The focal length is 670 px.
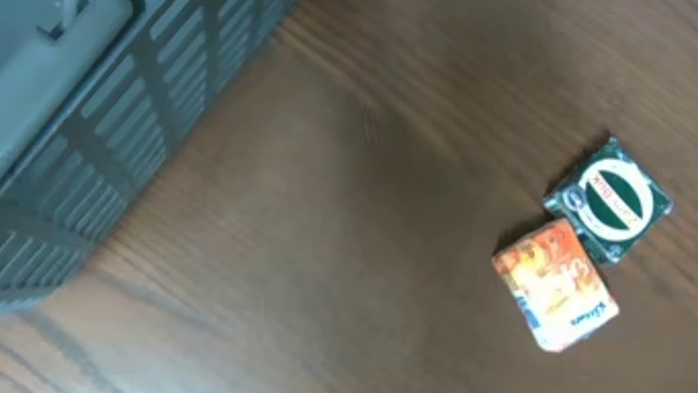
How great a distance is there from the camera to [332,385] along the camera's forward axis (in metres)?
0.429

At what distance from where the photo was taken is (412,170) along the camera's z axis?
465mm

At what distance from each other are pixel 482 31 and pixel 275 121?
166mm

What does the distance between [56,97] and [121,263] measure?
0.895 ft

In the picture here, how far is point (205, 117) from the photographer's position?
1.491 feet

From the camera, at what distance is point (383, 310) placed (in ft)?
1.453

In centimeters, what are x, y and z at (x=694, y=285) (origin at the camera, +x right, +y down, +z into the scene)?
(25.3, 6.5, 47.3)

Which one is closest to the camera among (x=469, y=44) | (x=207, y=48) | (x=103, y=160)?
(x=103, y=160)

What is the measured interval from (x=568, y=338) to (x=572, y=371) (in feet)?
0.120

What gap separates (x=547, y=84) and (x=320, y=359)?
0.257m

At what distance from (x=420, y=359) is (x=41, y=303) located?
0.806 ft

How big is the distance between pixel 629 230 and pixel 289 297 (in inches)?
9.23

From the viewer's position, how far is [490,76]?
48.7 cm

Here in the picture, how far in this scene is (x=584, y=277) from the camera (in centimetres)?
42.9

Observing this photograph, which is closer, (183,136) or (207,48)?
(207,48)

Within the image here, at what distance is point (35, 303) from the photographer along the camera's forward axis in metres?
0.416

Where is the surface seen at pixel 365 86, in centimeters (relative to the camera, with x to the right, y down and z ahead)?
(1.2, -7.6, 47.3)

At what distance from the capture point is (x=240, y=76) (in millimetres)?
465

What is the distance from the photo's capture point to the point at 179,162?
44.7 centimetres

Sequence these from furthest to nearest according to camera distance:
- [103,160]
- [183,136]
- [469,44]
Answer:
[469,44] > [183,136] > [103,160]

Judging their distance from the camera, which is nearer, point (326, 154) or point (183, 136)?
point (183, 136)

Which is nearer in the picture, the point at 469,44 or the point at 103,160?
the point at 103,160

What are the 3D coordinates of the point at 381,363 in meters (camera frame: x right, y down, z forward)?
(0.022, 0.111, 0.435)
